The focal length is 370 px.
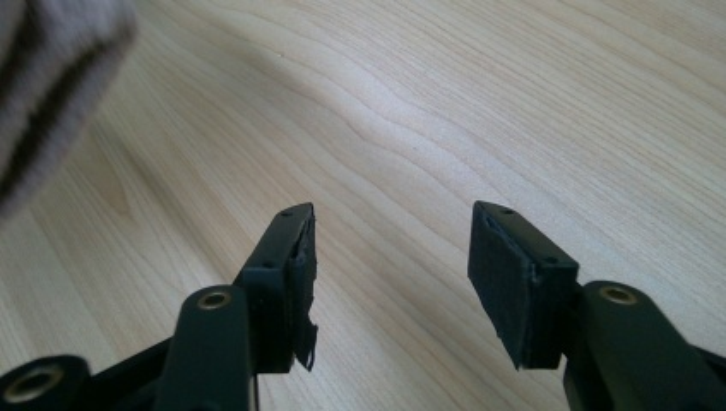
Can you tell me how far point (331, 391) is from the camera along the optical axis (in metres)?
0.143

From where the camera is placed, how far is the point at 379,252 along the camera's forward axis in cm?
15.7

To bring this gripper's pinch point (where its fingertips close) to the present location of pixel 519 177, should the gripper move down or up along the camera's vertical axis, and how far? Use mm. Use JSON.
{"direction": "up", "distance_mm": 18}

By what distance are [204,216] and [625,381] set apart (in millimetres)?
167

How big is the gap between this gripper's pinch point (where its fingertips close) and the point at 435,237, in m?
0.049

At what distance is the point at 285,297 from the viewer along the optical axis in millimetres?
70

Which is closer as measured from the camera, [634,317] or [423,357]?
[634,317]

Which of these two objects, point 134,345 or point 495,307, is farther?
point 134,345

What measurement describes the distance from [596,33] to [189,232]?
0.213 metres

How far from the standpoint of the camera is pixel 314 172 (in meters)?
0.174

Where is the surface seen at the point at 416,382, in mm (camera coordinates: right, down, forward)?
(20, 67, 139)

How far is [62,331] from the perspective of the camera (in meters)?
0.168

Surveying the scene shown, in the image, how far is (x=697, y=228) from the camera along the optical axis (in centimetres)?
14.2

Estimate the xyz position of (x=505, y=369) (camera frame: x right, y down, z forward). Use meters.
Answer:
(0.053, 0.060, 0.136)

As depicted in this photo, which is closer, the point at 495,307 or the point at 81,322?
the point at 495,307

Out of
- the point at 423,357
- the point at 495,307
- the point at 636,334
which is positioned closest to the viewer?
the point at 636,334

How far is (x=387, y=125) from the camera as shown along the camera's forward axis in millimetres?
176

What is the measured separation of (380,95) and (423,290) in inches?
3.73

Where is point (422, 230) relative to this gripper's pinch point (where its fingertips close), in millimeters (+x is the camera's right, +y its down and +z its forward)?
(16, 4, 45)

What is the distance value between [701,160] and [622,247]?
0.050 metres

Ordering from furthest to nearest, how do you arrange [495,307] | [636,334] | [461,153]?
[461,153] → [495,307] → [636,334]

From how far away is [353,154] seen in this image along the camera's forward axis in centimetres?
17.3

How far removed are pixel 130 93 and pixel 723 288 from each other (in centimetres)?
28.6

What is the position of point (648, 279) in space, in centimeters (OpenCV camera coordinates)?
(10.7, 2.8, 13.9)

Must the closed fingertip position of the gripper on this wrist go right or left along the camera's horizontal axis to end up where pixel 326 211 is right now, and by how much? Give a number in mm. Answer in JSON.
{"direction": "left", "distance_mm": 25}

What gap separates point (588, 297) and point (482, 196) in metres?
0.095

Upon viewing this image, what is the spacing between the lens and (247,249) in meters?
0.166
